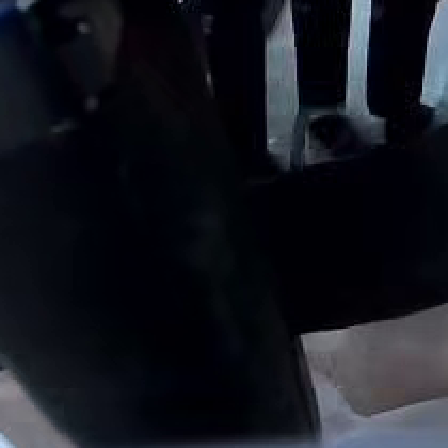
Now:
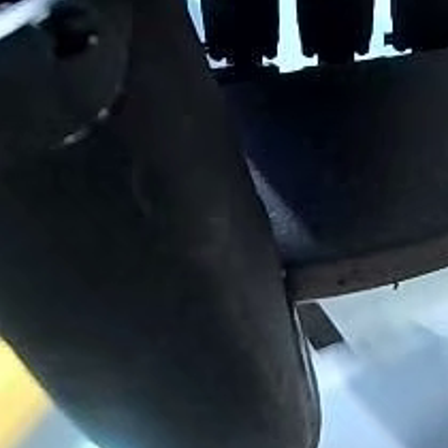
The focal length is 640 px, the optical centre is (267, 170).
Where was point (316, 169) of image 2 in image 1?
moved
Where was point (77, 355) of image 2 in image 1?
on the gripper
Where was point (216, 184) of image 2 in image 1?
on the gripper
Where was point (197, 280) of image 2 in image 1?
on the gripper
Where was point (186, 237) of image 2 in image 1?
on the gripper
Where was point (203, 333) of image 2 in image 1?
on the gripper
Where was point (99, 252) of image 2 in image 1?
on the gripper
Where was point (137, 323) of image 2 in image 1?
on the gripper
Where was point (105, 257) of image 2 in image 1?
on the gripper
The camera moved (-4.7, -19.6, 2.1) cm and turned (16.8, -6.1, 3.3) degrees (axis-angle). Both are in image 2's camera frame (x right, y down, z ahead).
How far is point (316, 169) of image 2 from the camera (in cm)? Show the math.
Same point in image 1: it moved, so can't triangulate
Depth by eye ≈ 8.2 cm
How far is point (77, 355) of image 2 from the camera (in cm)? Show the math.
Same point in image 1: it moves with the camera, so can't triangulate
Depth by eye ≈ 7.1 cm
